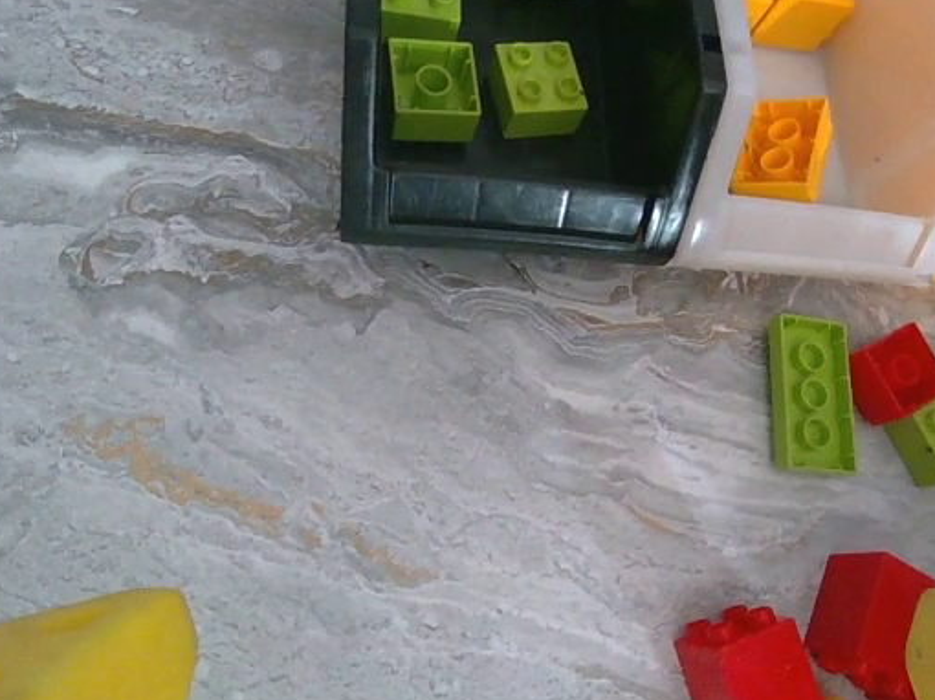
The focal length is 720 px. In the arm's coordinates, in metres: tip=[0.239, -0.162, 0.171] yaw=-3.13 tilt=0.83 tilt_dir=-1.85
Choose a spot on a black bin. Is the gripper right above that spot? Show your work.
Black bin: pixel (495, 213)
Going straight down, the gripper lands at: (409, 618)
Gap right in the image ~ 0.018 m
Gap up in the image ~ 0.130 m
Image right, in the arm's axes = (cos(yaw), sin(yaw)) = (cos(-3.13), sin(-3.13)) = (-1.000, -0.012)
Image up, in the arm's axes = (-sin(yaw), cos(yaw)) = (0.012, -1.000)
Move = gap right * image right + gap up * image up = 0.018 * (-1.000, -0.012) + 0.130 * (0.012, -1.000) = (-0.016, -0.130) m
New position = tip + move = (0.239, -0.162) + (-0.016, -0.130) = (0.223, -0.292) m
Length of the move = sqrt((-0.016)**2 + (-0.130)**2) = 0.131 m
Lined up (within 0.02 m)? 0.131 >= 0.02, so no
